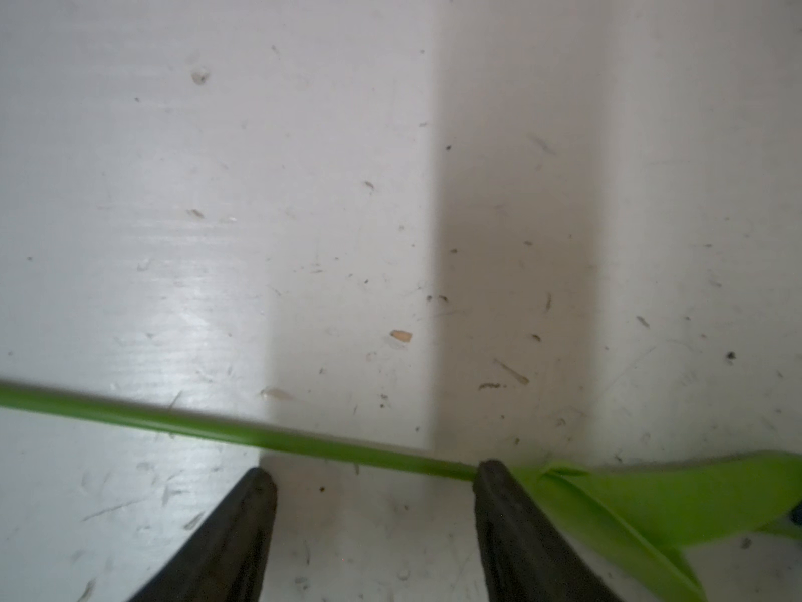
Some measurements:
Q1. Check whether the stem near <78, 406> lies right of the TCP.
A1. No.

